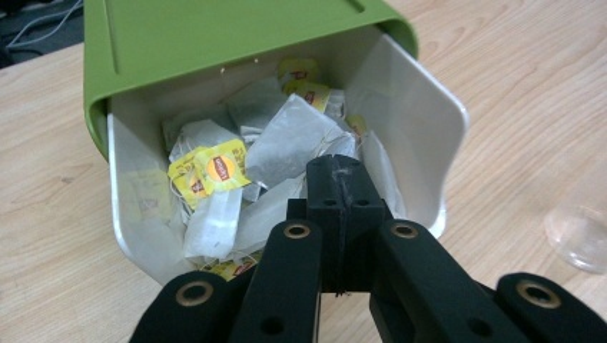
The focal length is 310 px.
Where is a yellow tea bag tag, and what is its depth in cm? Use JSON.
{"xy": [219, 160], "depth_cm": 18.2}
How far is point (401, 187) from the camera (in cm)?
18.0
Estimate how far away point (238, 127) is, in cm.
19.5
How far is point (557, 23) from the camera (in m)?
0.365
